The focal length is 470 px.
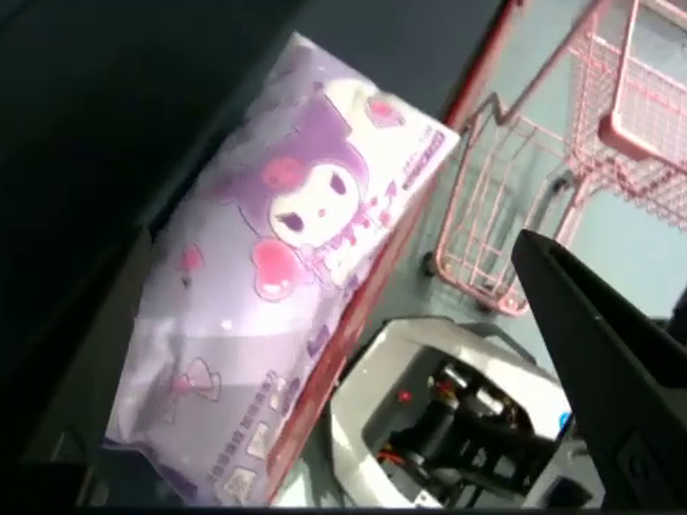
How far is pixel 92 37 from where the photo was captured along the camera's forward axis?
1.035 feet

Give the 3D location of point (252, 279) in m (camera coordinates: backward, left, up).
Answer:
(-0.180, 0.036, -0.009)

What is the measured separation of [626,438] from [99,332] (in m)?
0.10

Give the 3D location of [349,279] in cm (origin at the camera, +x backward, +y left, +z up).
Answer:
(-21.2, -0.2, -1.0)

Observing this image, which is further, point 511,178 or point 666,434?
point 511,178

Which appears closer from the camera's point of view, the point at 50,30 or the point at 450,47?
the point at 50,30

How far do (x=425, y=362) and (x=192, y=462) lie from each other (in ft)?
3.20

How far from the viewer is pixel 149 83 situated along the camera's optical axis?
12.61 inches

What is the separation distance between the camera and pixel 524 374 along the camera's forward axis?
1.17 meters

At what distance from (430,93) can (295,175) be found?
0.22m

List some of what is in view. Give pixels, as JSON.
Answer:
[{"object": "pink wire cart", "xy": [558, 186]}]

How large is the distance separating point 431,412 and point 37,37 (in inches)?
39.35

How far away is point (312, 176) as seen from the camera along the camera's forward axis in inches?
7.85

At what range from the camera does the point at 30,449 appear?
63 millimetres

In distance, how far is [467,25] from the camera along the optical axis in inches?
16.48

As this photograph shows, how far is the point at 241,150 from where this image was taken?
207 millimetres

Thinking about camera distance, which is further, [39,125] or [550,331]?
[39,125]

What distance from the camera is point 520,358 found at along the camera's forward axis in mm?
1203
